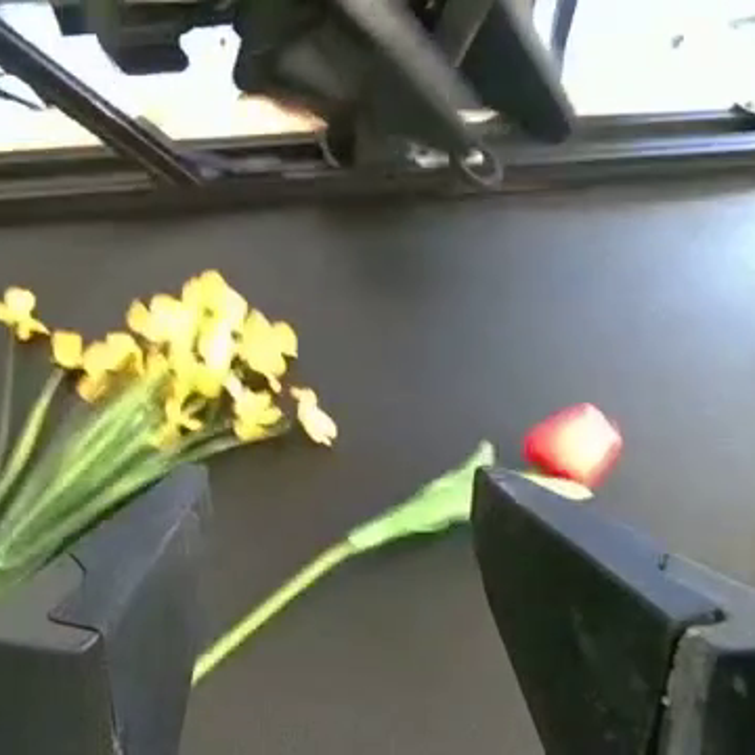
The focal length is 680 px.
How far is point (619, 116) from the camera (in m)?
0.55
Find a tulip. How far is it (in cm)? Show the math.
Location: (573, 443)
Endpoints: (542, 421), (612, 467)
Size in pixels = sqrt((612 - 542)^2 + (467 - 421)^2) = 84 px
Actual size: about 3.6 cm
Depth = focal length * actual size / size in pixels = 680 * 3.6 / 84 = 29.1 cm
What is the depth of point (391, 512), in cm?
30.2
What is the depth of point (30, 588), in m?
0.07
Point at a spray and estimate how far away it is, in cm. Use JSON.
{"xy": [166, 365], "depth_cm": 33.5}
